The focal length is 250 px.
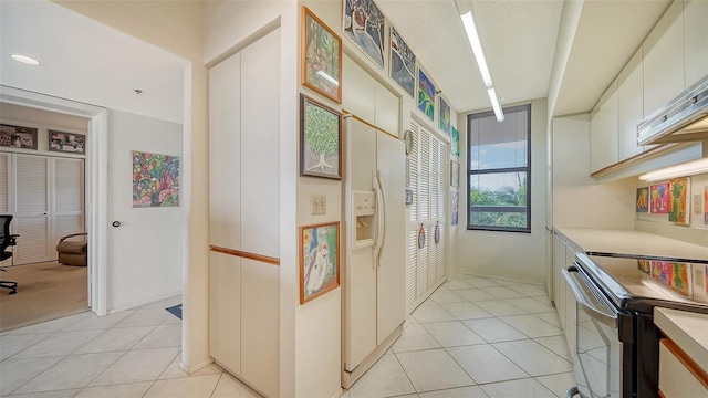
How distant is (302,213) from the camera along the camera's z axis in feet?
4.66

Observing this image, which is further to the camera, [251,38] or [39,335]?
[39,335]

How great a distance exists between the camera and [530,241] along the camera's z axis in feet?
13.5

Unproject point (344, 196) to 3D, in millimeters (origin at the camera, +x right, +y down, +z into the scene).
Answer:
(-63, -19, 1702)

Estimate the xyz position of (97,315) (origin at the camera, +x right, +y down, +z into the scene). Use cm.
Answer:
(-285, 130, 281)

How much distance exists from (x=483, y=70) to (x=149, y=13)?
2.85 metres

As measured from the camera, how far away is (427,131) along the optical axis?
3.40 m

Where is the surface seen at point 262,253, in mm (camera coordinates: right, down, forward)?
(-581, 349, 1606)

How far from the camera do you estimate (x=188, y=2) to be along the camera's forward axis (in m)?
1.91

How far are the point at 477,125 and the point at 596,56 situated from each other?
2.88 metres

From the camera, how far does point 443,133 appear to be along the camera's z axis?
3.79m

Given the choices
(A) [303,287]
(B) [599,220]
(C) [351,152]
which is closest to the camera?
(A) [303,287]

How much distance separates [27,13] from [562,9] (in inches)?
148

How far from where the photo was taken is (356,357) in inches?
69.1

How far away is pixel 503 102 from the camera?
4227mm

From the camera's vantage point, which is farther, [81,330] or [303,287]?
[81,330]

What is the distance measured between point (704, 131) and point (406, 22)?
210 centimetres

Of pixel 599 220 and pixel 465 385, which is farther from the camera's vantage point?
pixel 599 220

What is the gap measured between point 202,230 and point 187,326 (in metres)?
0.72

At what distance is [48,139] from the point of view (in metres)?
4.97

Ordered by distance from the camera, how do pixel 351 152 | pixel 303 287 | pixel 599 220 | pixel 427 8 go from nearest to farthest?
pixel 303 287
pixel 351 152
pixel 427 8
pixel 599 220

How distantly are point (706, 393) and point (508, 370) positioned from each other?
1.73 metres

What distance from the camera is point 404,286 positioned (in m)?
2.39
